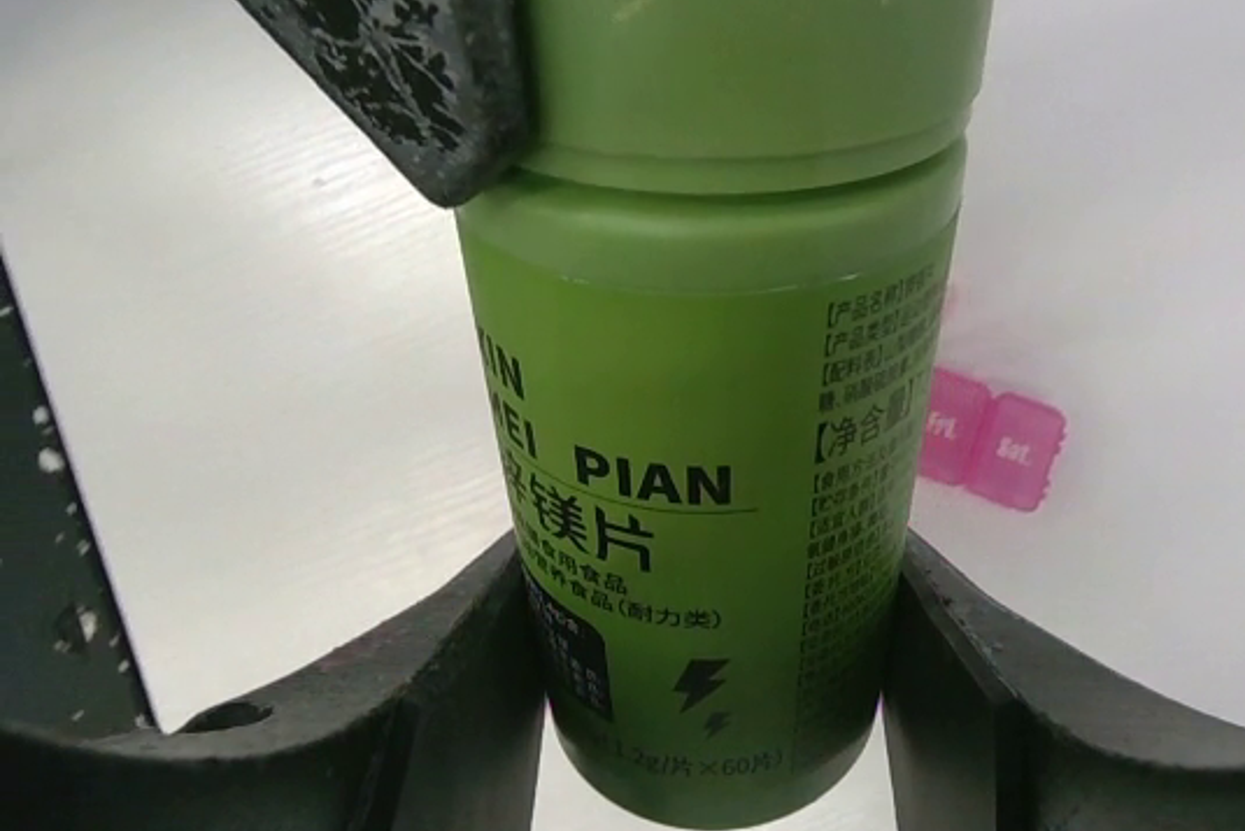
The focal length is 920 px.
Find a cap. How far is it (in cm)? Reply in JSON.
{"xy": [748, 24], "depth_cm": 6.2}
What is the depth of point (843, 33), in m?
0.06
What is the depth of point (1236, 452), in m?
0.35
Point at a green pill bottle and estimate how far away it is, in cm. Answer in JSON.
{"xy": [706, 271], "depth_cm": 7.2}
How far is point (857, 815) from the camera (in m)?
0.34
